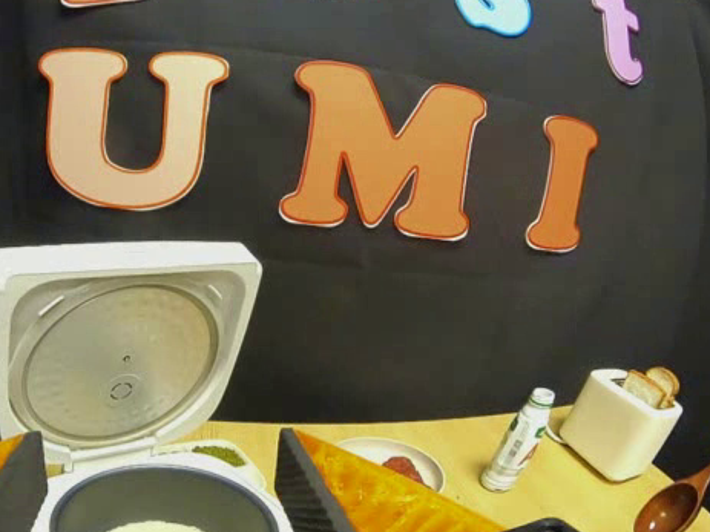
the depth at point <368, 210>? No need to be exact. Maybe 842 mm.
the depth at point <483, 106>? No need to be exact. Maybe 849 mm.
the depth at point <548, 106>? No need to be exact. Maybe 893 mm.
